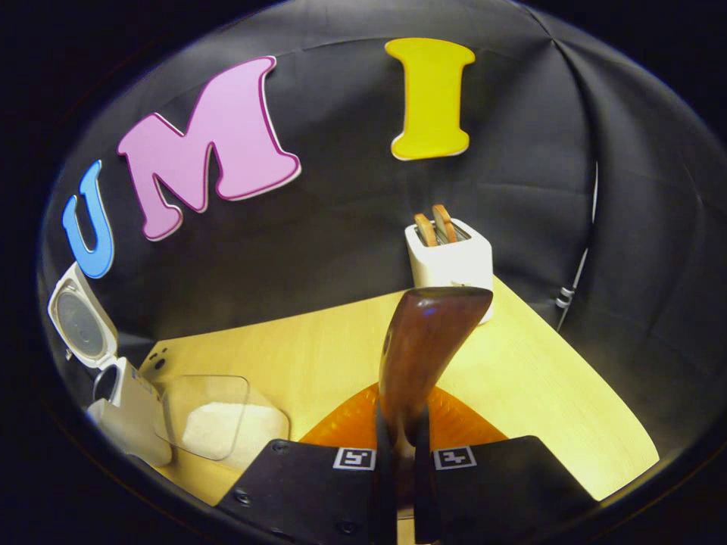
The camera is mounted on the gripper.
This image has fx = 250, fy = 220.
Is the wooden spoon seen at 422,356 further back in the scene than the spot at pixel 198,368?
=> No.
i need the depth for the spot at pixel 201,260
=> 43.0 cm.
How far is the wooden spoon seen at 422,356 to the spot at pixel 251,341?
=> 56.0 cm.
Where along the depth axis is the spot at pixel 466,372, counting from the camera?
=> 30.3 cm.
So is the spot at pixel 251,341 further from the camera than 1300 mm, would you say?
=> No.
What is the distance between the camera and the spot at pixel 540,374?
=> 24.7 cm.
